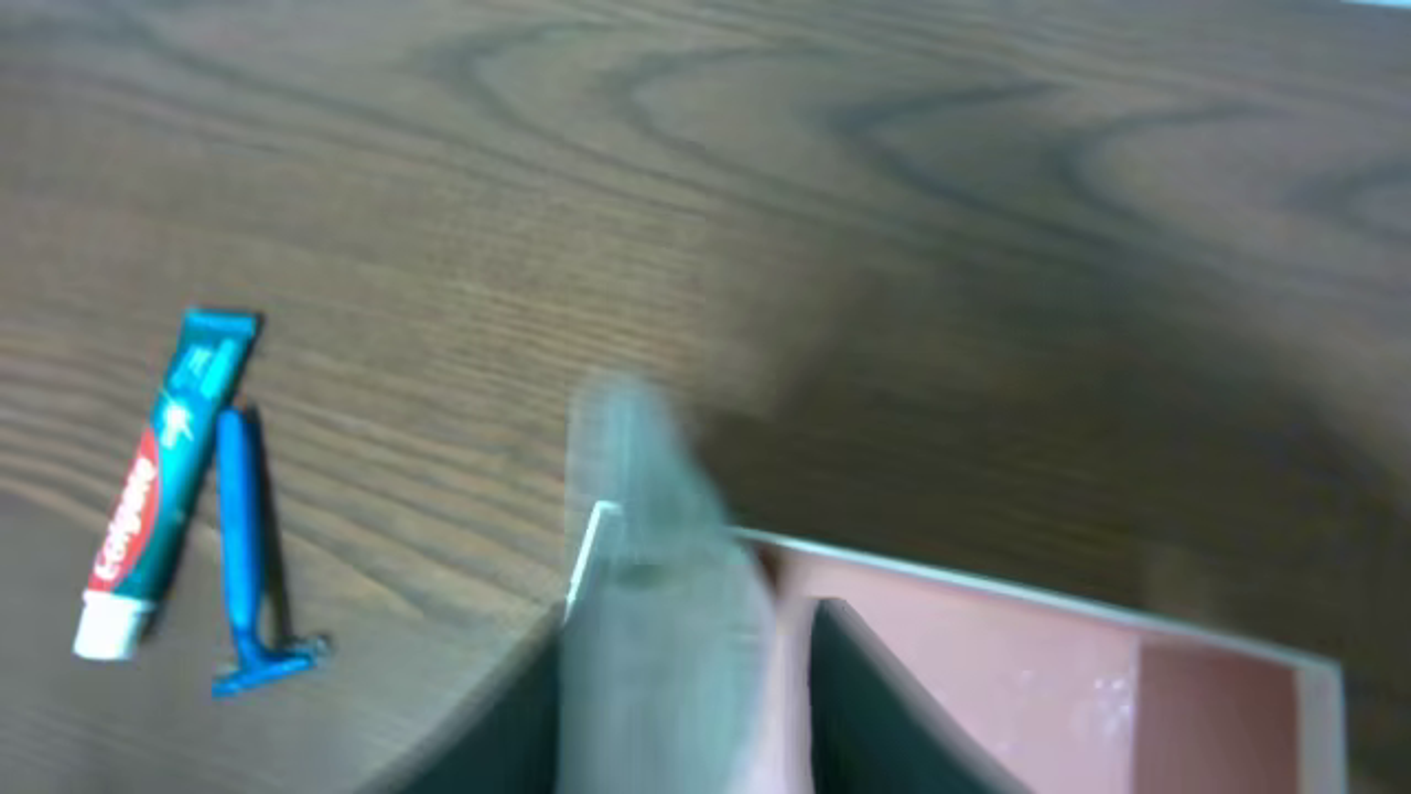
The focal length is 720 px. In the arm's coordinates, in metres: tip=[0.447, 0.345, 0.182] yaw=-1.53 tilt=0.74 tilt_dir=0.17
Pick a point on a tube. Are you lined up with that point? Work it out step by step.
Tube: at (135, 563)
Going straight down, the gripper lands at: (754, 631)
Gap right in the image ~ -0.241 m
Gap up in the image ~ 0.022 m
Image right, in the arm's axes = (cos(yaw), sin(yaw)) = (cos(-1.53), sin(-1.53)) = (0.041, -0.999)
Image up, in the arm's axes = (-sin(yaw), cos(yaw)) = (0.999, 0.041)
Move = gap right * image right + gap up * image up = -0.241 * (0.041, -0.999) + 0.022 * (0.999, 0.041) = (0.012, 0.242) m
Target = tip + move = (0.447, 0.345) + (0.012, 0.242) = (0.459, 0.587) m
Length of the move = sqrt(0.012**2 + 0.242**2) = 0.242 m
Lined up (within 0.02 m)? 0.242 >= 0.02, so no
